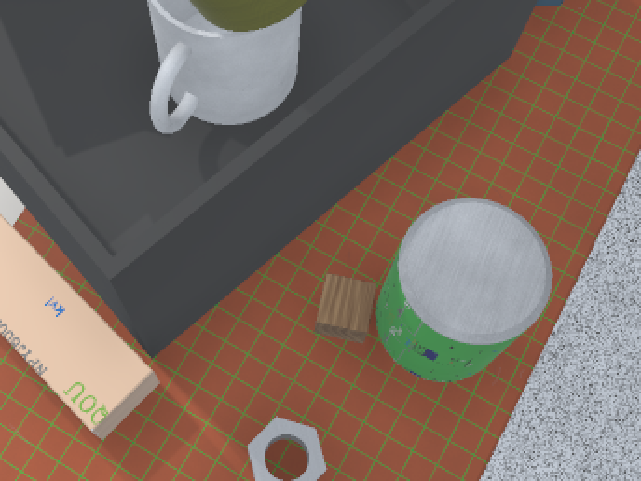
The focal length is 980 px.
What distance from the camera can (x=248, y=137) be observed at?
616 millimetres

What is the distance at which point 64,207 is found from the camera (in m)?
0.420

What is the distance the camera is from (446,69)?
0.552 m

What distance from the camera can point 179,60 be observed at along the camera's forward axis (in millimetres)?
525

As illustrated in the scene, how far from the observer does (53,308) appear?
538 millimetres

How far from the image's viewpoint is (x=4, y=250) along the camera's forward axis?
0.547m

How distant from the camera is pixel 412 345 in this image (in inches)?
20.69

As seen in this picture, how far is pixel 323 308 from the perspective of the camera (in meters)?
0.558

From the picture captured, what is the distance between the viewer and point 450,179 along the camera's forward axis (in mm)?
618

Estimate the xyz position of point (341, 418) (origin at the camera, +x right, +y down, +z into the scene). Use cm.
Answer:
(1.1, 10.1, 56.9)

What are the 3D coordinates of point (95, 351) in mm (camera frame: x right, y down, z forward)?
(-123, 61, 533)
